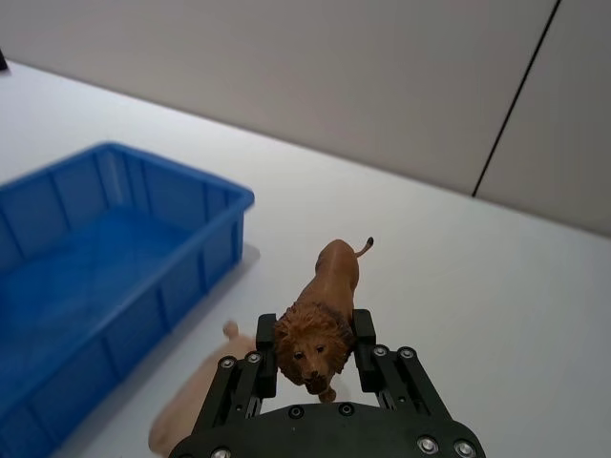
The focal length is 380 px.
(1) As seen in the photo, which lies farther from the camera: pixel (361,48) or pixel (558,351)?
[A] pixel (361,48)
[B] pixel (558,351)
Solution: A
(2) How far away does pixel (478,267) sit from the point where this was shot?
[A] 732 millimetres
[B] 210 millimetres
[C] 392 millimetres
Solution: C
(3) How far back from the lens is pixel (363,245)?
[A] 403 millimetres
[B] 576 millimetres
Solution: A
